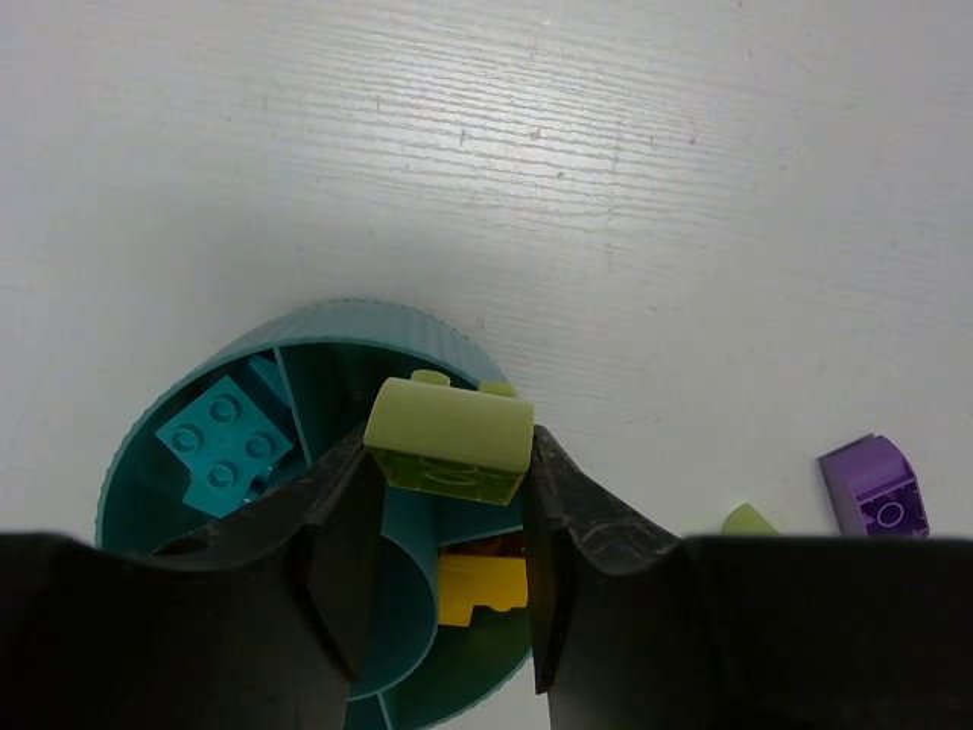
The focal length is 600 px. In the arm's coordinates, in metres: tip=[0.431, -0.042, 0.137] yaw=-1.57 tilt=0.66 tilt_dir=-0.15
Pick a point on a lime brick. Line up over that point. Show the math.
Lime brick: at (450, 438)
Spot straight below the gripper: (453, 438)
Gap right in the image ≈ -0.002 m
Gap up in the image ≈ 0.008 m
Image right, in the arm's axes = (cos(yaw), sin(yaw)) = (cos(-1.57), sin(-1.57)) = (0.001, -1.000)
Image up, in the arm's axes = (-sin(yaw), cos(yaw)) = (1.000, 0.001)
Move = gap right · image right + gap up · image up = -0.002 · (0.001, -1.000) + 0.008 · (1.000, 0.001) = (0.008, 0.002) m
Target = tip + move = (0.431, -0.042) + (0.008, 0.002) = (0.439, -0.040) m
Length of the move = √(0.008² + 0.002²) = 0.008 m
Lined up before the move (within 0.02 m)? 0.008 < 0.02, so yes
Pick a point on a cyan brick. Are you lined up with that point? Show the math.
Cyan brick: at (228, 438)
Spot straight below the gripper: (453, 438)
Gap right in the image ≈ -0.069 m
Gap up in the image ≈ -0.013 m
Image right, in the arm's axes = (cos(yaw), sin(yaw)) = (cos(-1.57), sin(-1.57)) = (0.001, -1.000)
Image up, in the arm's axes = (-sin(yaw), cos(yaw)) = (1.000, 0.001)
Move = gap right · image right + gap up · image up = -0.069 · (0.001, -1.000) + (-0.013) · (1.000, 0.001) = (-0.013, 0.069) m
Target = tip + move = (0.431, -0.042) + (-0.013, 0.069) = (0.418, 0.027) m
Length of the move = √((-0.013)² + 0.069²) = 0.070 m
Lined up (within 0.02 m)? 0.070 ≥ 0.02, so no
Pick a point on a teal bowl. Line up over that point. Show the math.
Teal bowl: at (154, 441)
Spot straight below the gripper: (453, 438)
Gap right in the image ≈ -0.094 m
Gap up in the image ≈ -0.015 m
Image right, in the arm's axes = (cos(yaw), sin(yaw)) = (cos(-1.57), sin(-1.57)) = (0.001, -1.000)
Image up, in the arm's axes = (-sin(yaw), cos(yaw)) = (1.000, 0.001)
Move = gap right · image right + gap up · image up = -0.094 · (0.001, -1.000) + (-0.015) · (1.000, 0.001) = (-0.015, 0.094) m
Target = tip + move = (0.431, -0.042) + (-0.015, 0.094) = (0.416, 0.052) m
Length of the move = √((-0.015)² + 0.094²) = 0.095 m
Lined up before the move (within 0.02 m)? 0.095 ≥ 0.02, so no
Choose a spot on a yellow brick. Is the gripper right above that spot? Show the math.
Yellow brick: at (479, 583)
Spot straight below the gripper: (453, 438)
Gap right in the image ≈ 0.010 m
Gap up in the image ≈ -0.063 m
Image right, in the arm's axes = (cos(yaw), sin(yaw)) = (cos(-1.57), sin(-1.57)) = (0.001, -1.000)
Image up, in the arm's axes = (-sin(yaw), cos(yaw)) = (1.000, 0.001)
Move = gap right · image right + gap up · image up = 0.010 · (0.001, -1.000) + (-0.063) · (1.000, 0.001) = (-0.063, -0.010) m
Target = tip + move = (0.431, -0.042) + (-0.063, -0.010) = (0.368, -0.052) m
Length of the move = √((-0.063)² + (-0.010)²) = 0.064 m
Lined up (within 0.02 m)? 0.064 ≥ 0.02, so no
